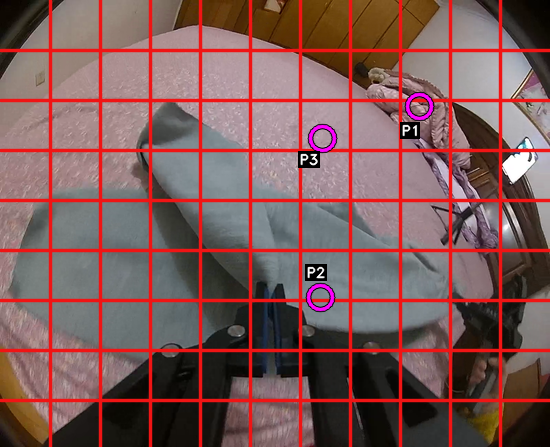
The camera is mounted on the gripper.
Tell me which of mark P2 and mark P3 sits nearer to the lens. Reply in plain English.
That would be mark P2.
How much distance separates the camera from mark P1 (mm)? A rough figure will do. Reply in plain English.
852 mm.
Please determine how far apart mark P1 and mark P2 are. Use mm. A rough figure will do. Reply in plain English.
About 1380 mm, straight-line.
